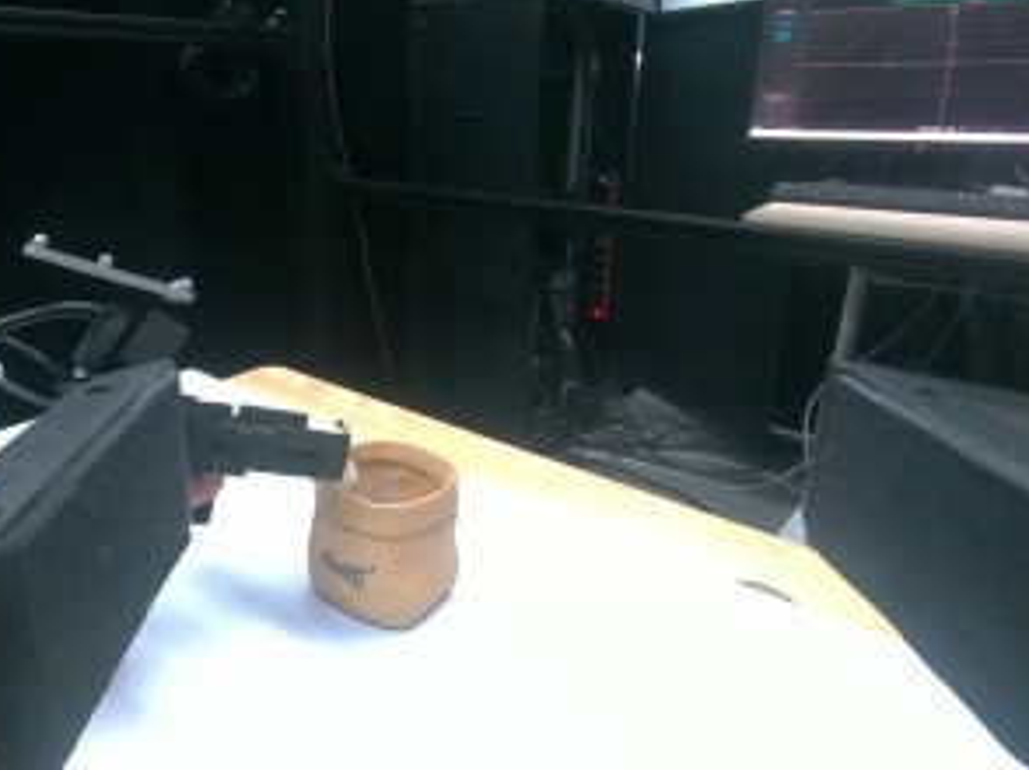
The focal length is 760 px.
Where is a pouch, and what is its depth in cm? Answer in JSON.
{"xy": [383, 537], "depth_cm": 38.4}
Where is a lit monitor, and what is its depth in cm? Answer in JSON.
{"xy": [957, 36], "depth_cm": 130.4}
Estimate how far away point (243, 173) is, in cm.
154.5
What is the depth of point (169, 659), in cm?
38.0
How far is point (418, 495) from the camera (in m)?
0.430
